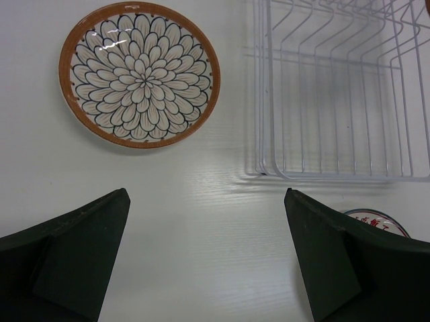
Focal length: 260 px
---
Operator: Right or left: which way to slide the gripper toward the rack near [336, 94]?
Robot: Right
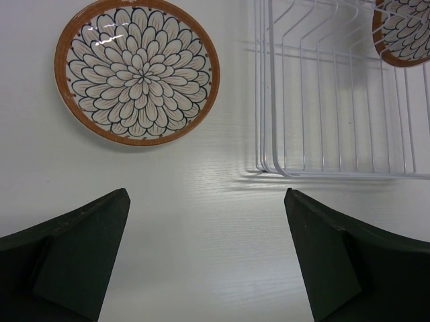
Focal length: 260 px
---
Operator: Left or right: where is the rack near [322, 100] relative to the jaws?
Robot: Right
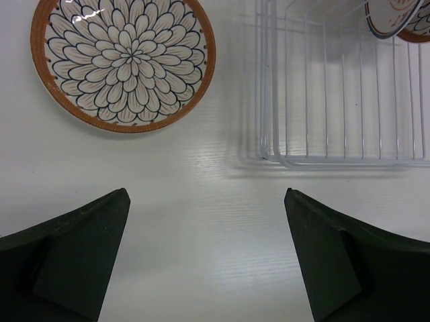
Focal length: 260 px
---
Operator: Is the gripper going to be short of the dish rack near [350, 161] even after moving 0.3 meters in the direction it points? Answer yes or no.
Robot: No
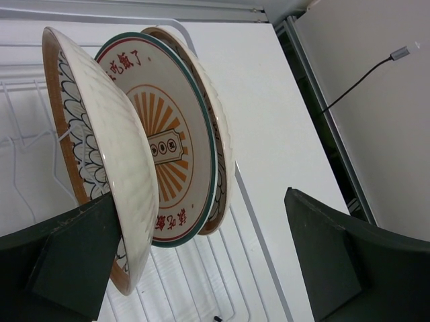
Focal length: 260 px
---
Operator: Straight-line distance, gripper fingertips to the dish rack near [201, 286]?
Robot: 0.27 meters
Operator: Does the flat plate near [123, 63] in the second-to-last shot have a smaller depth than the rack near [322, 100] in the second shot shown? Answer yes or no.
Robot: Yes
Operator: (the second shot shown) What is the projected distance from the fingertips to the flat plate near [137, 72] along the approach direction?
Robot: 0.24 meters
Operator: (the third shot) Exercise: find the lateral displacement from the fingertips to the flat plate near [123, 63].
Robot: 0.11 meters left
